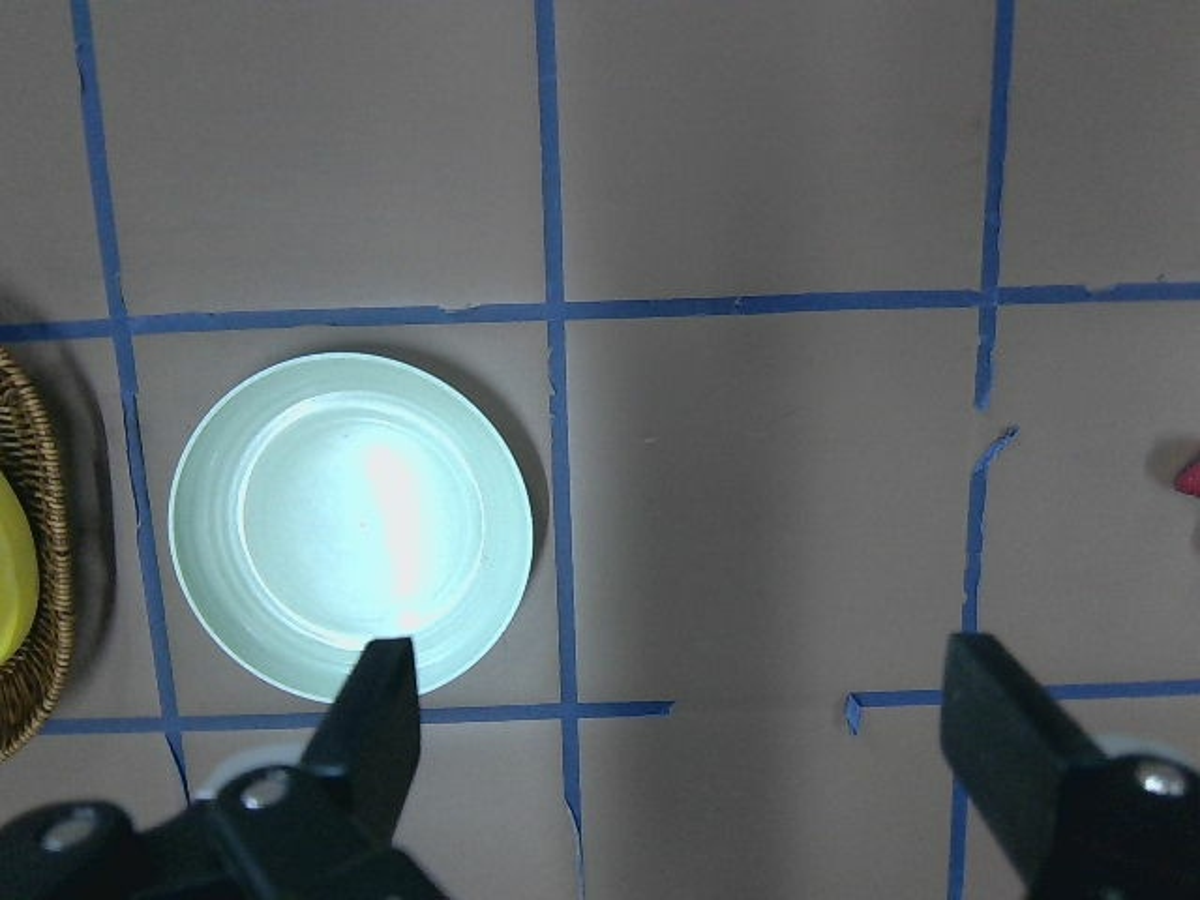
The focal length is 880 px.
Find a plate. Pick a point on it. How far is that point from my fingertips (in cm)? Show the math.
Where the fingertips would meet: at (678, 659), depth ≈ 15.9 cm
Plate: at (351, 501), depth ≈ 49.6 cm
Forward = object depth - fingertip depth = 49.6 - 15.9 = 33.7 cm
Right of the fingertips ≈ -16.0 cm
Down from the fingertips ≈ -0.7 cm
Straight-line distance = √(forward² + right² + down²) = √(33.7² + (-16.0)² + (-0.7)²) = 37.3 cm
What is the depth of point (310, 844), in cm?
8.9
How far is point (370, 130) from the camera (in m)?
0.461
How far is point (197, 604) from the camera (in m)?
0.486
